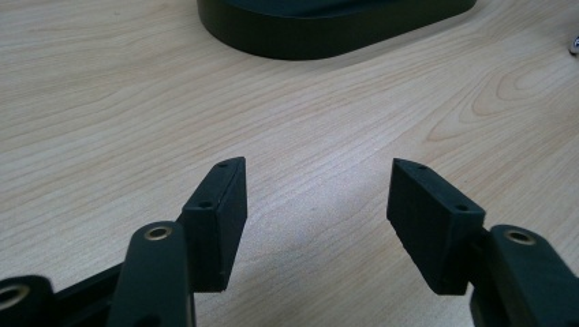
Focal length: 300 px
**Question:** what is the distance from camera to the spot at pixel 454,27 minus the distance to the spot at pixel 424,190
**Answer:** approx. 0.18 m

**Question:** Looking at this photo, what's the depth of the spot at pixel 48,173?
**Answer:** approx. 0.14 m

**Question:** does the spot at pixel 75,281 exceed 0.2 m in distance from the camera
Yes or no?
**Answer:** no

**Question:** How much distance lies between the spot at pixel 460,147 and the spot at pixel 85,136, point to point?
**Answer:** approx. 0.21 m

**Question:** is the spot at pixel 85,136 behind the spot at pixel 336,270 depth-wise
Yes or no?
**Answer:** yes

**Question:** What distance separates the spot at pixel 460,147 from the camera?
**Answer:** approx. 0.17 m

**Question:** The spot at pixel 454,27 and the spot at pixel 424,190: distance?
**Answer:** approx. 0.24 m

